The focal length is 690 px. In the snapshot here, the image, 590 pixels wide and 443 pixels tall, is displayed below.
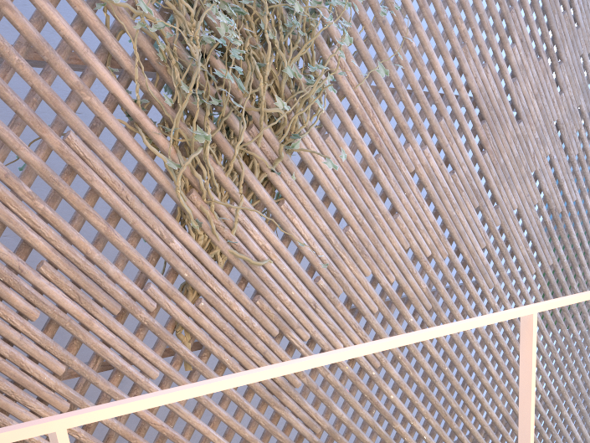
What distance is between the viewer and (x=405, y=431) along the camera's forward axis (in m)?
2.94

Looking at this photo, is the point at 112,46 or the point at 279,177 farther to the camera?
the point at 279,177

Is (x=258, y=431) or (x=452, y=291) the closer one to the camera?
(x=452, y=291)

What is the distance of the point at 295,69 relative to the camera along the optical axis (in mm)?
2560

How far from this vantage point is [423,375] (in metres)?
3.18

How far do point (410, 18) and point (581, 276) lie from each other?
1902 mm

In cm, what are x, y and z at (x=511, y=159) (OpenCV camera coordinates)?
(102, -26, 362)

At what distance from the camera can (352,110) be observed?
2910 mm

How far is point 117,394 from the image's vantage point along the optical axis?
1980mm

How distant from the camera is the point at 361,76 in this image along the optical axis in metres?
2.86

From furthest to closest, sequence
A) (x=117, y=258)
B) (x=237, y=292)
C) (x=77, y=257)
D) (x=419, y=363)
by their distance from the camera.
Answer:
(x=419, y=363) → (x=237, y=292) → (x=117, y=258) → (x=77, y=257)

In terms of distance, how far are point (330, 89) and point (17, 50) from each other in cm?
103

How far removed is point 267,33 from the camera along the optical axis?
2440 mm

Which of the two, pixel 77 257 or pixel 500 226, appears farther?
pixel 500 226

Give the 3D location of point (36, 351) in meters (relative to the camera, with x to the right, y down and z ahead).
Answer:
(-0.67, 0.31, 1.84)

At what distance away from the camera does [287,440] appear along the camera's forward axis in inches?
95.7

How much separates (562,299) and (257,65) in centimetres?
169

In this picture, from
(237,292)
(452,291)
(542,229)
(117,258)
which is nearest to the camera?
(117,258)

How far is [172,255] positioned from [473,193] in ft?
5.49

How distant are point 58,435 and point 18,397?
1464 mm

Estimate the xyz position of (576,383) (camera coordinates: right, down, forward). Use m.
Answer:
(1.78, 0.94, 4.33)

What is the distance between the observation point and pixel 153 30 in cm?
213

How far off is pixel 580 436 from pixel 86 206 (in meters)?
3.73
